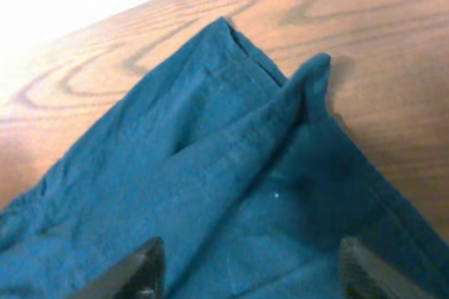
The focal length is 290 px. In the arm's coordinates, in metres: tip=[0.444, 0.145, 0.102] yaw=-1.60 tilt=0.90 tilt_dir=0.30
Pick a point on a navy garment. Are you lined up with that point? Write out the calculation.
Navy garment: at (217, 166)
Going straight down, the gripper lands at: (310, 269)
Offset right in the image ≈ -0.068 m
Offset up in the image ≈ 0.078 m
Image right, in the arm's axes = (cos(yaw), sin(yaw)) = (cos(-1.60), sin(-1.60)) = (-0.029, -1.000)
Image up, in the arm's axes = (-sin(yaw), cos(yaw)) = (1.000, -0.029)
Move = offset right × image right + offset up × image up = -0.068 × (-0.029, -1.000) + 0.078 × (1.000, -0.029) = (0.080, 0.066) m
New position = tip + move = (0.444, 0.145) + (0.080, 0.066) = (0.524, 0.211) m
Length of the move = √(0.080² + 0.066²) = 0.104 m
Lined up (within 0.02 m)? 0.104 ≥ 0.02, so no
